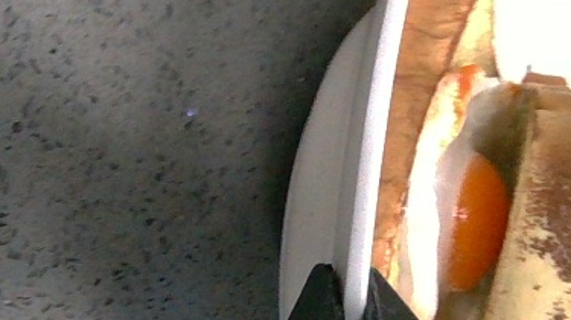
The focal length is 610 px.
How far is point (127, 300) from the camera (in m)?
0.142
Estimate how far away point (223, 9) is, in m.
0.148
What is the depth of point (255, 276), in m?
0.179
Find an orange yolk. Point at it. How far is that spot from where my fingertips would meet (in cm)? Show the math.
Where the fingertips would meet: at (344, 288), depth ≈ 10.2 cm
Orange yolk: at (481, 211), depth ≈ 15.3 cm
Ahead = object depth − fingertip depth = 15.3 − 10.2 = 5.1 cm
Right of the fingertips ≈ 4.0 cm
Down from the fingertips ≈ -1.0 cm
Distance = √(ahead² + right² + down²) = √(5.1² + 4.0² + (-1.0)²) = 6.6 cm
